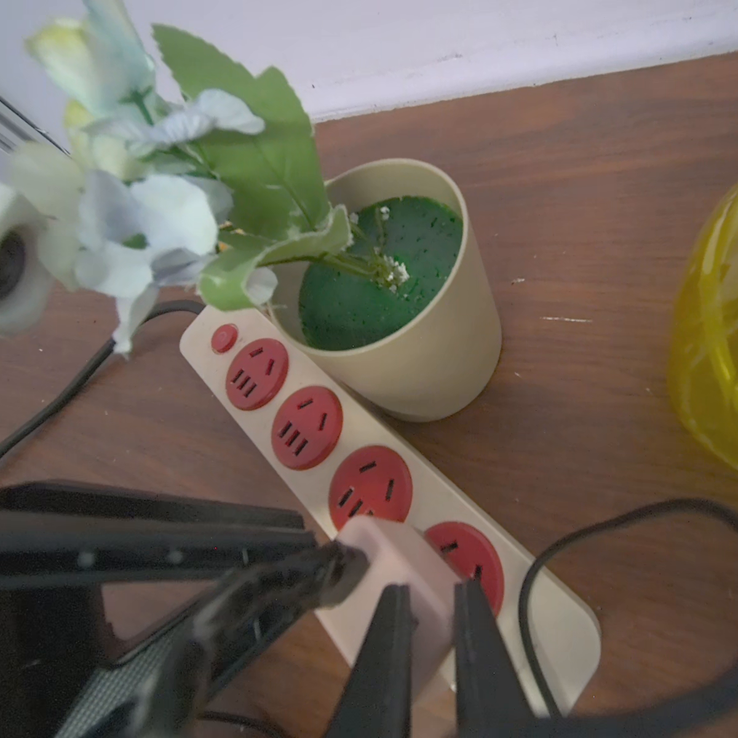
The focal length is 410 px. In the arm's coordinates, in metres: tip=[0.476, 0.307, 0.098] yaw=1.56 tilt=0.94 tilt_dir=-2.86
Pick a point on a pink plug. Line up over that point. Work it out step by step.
Pink plug: at (404, 556)
Where the gripper would land: (426, 604)
Error right in the picture: about -0.007 m
Error up in the picture: about 0.010 m
Picture right, in the arm's axes = (cos(yaw), sin(yaw)) = (cos(1.56), sin(1.56)) = (0.011, 1.000)
Picture up, in the arm's axes = (-sin(yaw), cos(yaw)) = (-1.000, 0.011)
Move = error right * picture right + error up * picture up = -0.007 * (0.011, 1.000) + 0.010 * (-1.000, 0.011) = (-0.010, -0.007) m
Target = tip + move = (0.476, 0.307) + (-0.010, -0.007) = (0.466, 0.300) m
Length of the move = sqrt((-0.010)^2 + (-0.007)^2) = 0.012 m
Already lined up (within 0.02 m)? 0.012 < 0.02, so yes
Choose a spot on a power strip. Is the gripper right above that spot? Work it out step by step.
Power strip: at (306, 426)
Where the gripper would land: (426, 604)
Error right in the picture: about -0.078 m
Error up in the picture: about 0.065 m
Picture right, in the arm's axes = (cos(yaw), sin(yaw)) = (cos(1.56), sin(1.56)) = (0.011, 1.000)
Picture up, in the arm's axes = (-sin(yaw), cos(yaw)) = (-1.000, 0.011)
Move = error right * picture right + error up * picture up = -0.078 * (0.011, 1.000) + 0.065 * (-1.000, 0.011) = (-0.066, -0.077) m
Target = tip + move = (0.476, 0.307) + (-0.066, -0.077) = (0.410, 0.230) m
Length of the move = sqrt((-0.066)^2 + (-0.077)^2) = 0.101 m
Lined up (within 0.02 m)? 0.101 >= 0.02, so no
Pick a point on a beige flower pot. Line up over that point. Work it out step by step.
Beige flower pot: at (404, 346)
Where the gripper would land: (426, 604)
Error right in the picture: about -0.012 m
Error up in the picture: about 0.075 m
Picture right, in the arm's axes = (cos(yaw), sin(yaw)) = (cos(1.56), sin(1.56)) = (0.011, 1.000)
Picture up, in the arm's axes = (-sin(yaw), cos(yaw)) = (-1.000, 0.011)
Move = error right * picture right + error up * picture up = -0.012 * (0.011, 1.000) + 0.075 * (-1.000, 0.011) = (-0.075, -0.011) m
Target = tip + move = (0.476, 0.307) + (-0.075, -0.011) = (0.401, 0.296) m
Length of the move = sqrt((-0.075)^2 + (-0.011)^2) = 0.076 m
Already lined up (within 0.02 m)? 0.076 >= 0.02, so no
